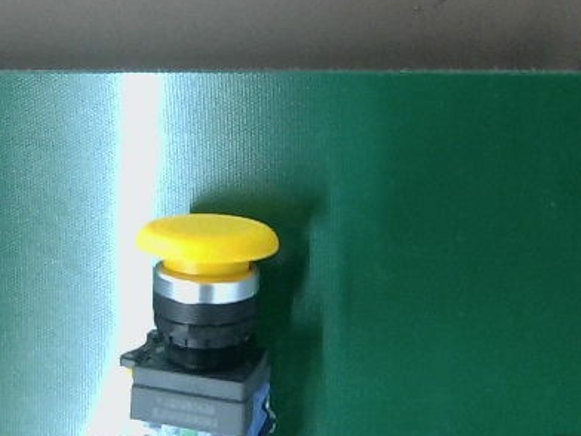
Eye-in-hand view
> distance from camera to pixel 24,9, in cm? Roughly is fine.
About 29 cm.
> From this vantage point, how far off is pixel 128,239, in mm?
About 213 mm.
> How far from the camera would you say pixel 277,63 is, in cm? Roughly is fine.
About 27 cm.
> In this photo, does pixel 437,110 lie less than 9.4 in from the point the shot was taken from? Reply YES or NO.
YES.
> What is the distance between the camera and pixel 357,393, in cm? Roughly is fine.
About 20 cm.
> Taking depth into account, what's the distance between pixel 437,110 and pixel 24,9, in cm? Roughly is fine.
About 19 cm.
